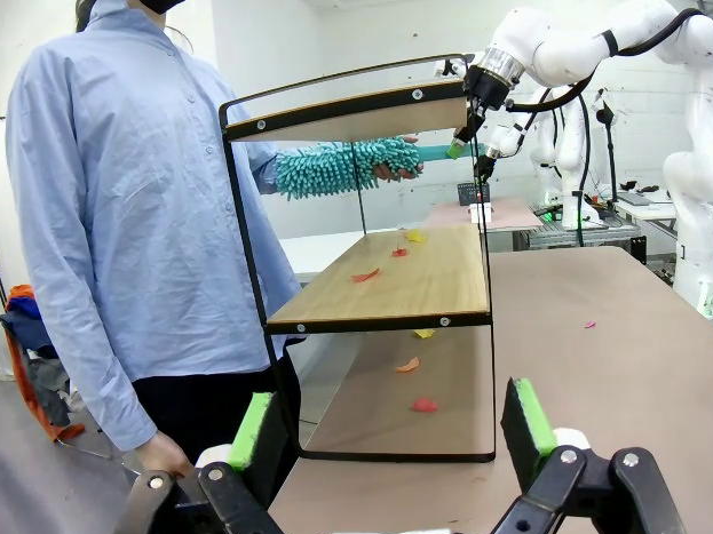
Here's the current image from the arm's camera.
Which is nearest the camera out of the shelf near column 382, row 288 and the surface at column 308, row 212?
The shelf near column 382, row 288

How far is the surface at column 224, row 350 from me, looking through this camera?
Around 54.5 cm

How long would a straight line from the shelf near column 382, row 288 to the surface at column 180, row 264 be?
Around 26.8 cm

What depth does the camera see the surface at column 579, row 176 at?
Around 175.2 cm

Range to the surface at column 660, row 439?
Around 31.6 cm

